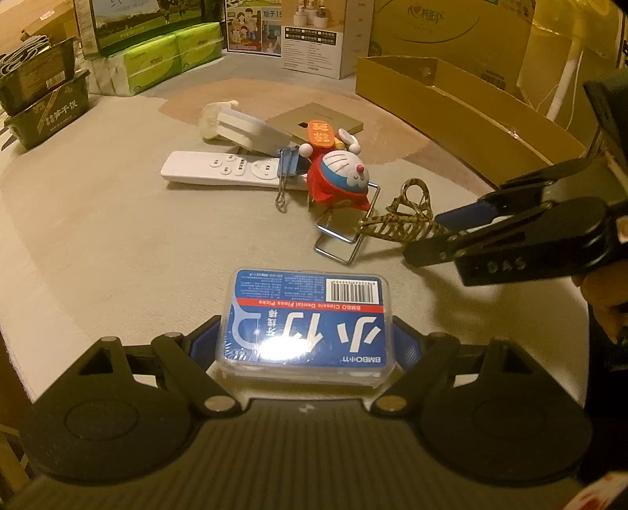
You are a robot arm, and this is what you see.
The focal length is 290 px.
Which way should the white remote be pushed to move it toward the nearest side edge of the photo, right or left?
Left.
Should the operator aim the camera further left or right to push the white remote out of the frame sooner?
Right.
